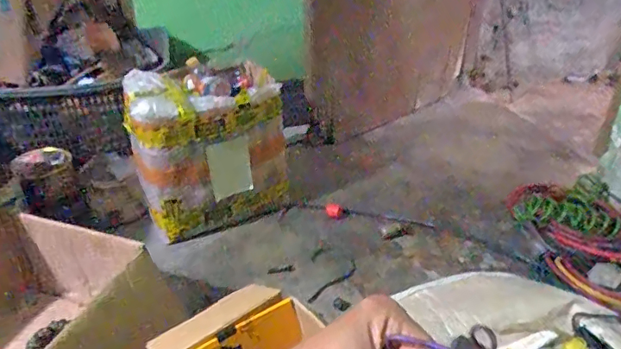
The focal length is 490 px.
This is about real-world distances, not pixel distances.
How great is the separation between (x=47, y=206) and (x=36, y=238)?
318 millimetres

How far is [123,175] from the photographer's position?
3.837ft

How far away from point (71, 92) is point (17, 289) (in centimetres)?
49.7

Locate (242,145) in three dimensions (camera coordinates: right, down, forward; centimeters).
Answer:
(-16.4, -7.0, 119.4)

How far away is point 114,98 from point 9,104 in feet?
0.801

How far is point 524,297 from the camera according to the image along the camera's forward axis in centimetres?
86.3

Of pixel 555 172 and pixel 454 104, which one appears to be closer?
pixel 555 172

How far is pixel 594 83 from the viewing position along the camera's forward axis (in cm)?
227.4

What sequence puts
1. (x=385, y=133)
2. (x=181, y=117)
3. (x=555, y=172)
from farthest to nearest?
(x=555, y=172) > (x=385, y=133) > (x=181, y=117)

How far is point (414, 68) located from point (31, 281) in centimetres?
133.9

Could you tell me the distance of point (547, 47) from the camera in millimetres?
2201

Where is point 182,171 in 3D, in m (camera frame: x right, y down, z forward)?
(-0.314, -0.007, 1.208)

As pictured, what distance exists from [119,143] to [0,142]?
409mm

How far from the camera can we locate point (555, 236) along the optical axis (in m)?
1.142

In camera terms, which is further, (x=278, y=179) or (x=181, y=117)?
(x=278, y=179)

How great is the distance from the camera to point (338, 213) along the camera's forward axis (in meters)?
1.259

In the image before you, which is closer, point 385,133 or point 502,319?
point 502,319

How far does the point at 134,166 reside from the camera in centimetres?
115.7

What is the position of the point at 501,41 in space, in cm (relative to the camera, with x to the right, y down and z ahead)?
(75.0, -52.3, 193.5)

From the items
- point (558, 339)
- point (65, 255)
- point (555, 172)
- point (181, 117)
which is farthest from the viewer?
point (555, 172)

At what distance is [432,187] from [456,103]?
2.489 ft

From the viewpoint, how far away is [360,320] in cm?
24.6

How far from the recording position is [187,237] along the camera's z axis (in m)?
1.200
